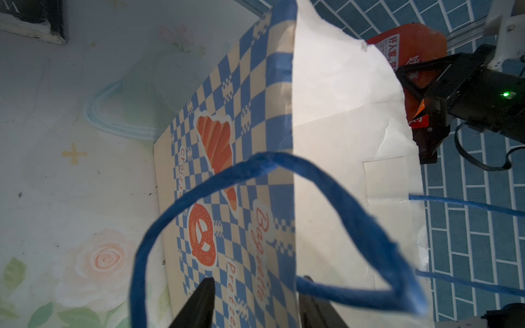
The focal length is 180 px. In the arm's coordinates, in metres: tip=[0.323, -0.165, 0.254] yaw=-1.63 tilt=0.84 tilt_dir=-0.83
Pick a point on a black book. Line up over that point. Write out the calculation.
Black book: pixel (39, 12)
Spot straight below the gripper: (256, 280)
Error right in the image ≈ -0.135 m
Error up in the image ≈ 0.232 m
Image right, in the arm's axes = (cos(yaw), sin(yaw)) = (cos(-1.63), sin(-1.63)) = (-0.059, -0.998)
Image up, in the arm's axes = (-sin(yaw), cos(yaw)) = (0.998, -0.059)
Move = error right · image right + error up · image up = -0.135 · (-0.059, -0.998) + 0.232 · (0.998, -0.059) = (0.240, 0.121) m
New position = tip + move = (0.323, -0.165) + (0.240, 0.121) = (0.563, -0.044) m
Distance to move = √(0.240² + 0.121²) = 0.269 m
Lined up before the move (within 0.02 m)? 0.269 ≥ 0.02, so no
